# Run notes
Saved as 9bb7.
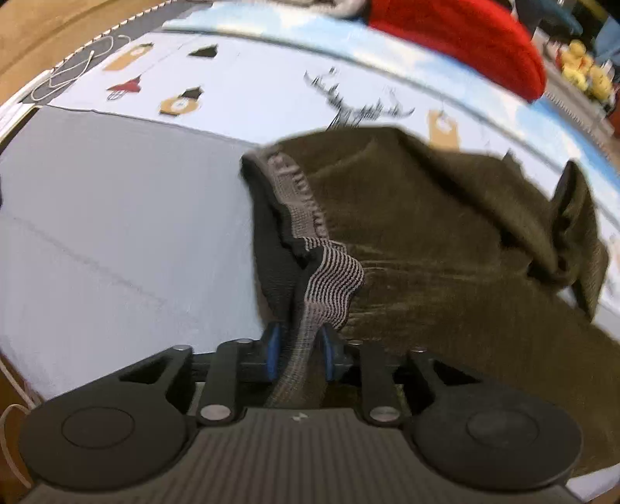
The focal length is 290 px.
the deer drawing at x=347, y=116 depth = 38.7 centimeters
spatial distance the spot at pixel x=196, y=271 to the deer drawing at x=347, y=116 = 30.7 centimeters
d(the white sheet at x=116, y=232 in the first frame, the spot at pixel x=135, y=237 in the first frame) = 2.6 centimeters
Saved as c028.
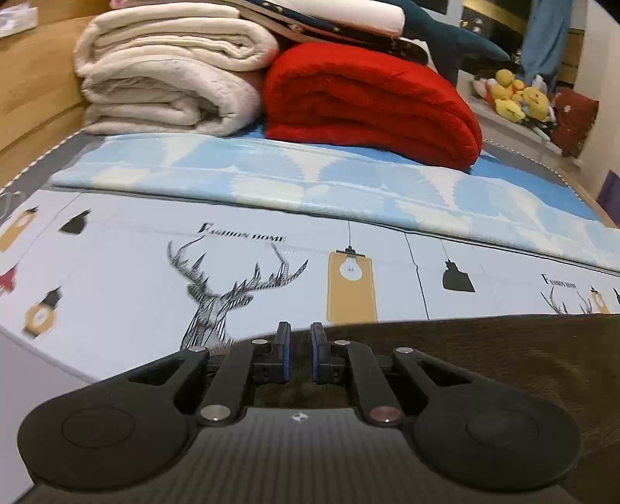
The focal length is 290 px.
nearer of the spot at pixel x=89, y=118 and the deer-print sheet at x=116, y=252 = The deer-print sheet at x=116, y=252
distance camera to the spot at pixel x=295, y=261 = 37.3 centimeters
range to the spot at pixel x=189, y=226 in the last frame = 40.0 centimeters
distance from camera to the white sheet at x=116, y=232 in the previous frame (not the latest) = 25.8 centimeters
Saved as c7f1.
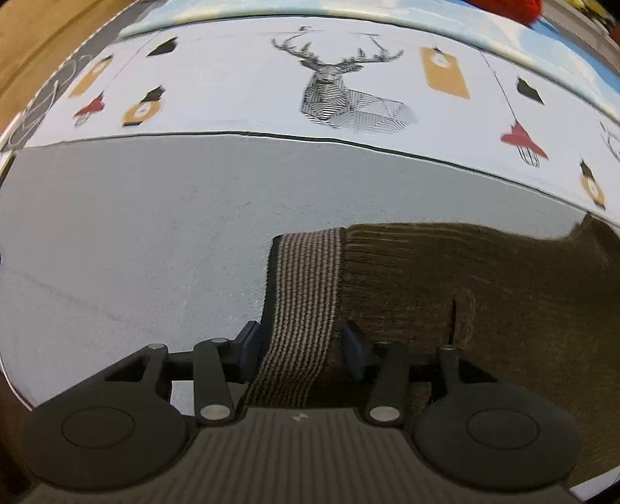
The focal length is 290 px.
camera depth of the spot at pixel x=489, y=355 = 15.4 centimeters
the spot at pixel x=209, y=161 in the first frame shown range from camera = 31.2 centimeters
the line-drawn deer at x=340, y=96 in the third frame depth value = 27.8 centimeters
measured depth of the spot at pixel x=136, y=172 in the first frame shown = 29.4 centimeters
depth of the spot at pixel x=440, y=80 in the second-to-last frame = 56.1 centimeters
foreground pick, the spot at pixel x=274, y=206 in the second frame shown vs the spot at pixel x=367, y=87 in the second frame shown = The spot at pixel x=274, y=206 in the second frame shown
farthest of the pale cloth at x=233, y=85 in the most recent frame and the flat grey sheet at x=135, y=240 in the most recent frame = The pale cloth
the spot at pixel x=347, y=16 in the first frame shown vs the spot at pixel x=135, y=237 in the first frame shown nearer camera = The spot at pixel x=135, y=237 in the first frame shown
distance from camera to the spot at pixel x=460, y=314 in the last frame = 15.8 centimeters
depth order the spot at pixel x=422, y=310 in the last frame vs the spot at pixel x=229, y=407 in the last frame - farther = The spot at pixel x=422, y=310 in the last frame
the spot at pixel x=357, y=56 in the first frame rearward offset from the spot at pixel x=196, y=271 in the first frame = 23.4 centimeters
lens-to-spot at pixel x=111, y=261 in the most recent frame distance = 22.5 centimeters
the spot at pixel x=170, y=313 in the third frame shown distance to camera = 20.6 centimeters
